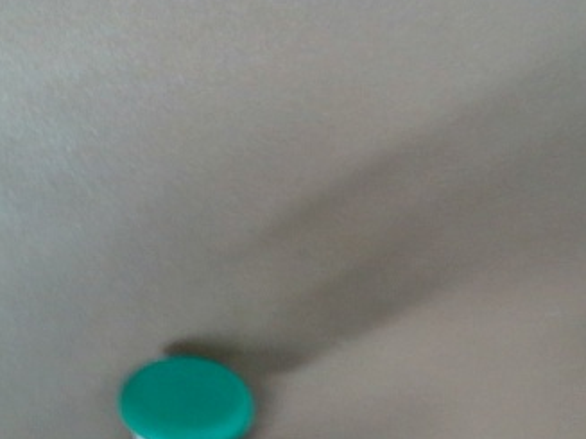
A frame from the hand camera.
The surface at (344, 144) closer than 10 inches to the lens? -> Yep
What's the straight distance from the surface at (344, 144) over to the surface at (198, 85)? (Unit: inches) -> About 1.6 inches
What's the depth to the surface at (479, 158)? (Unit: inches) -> About 7.5 inches
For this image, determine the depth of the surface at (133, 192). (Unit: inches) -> About 7.8 inches
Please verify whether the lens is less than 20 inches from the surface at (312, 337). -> Yep
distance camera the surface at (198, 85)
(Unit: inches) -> About 7.4 inches
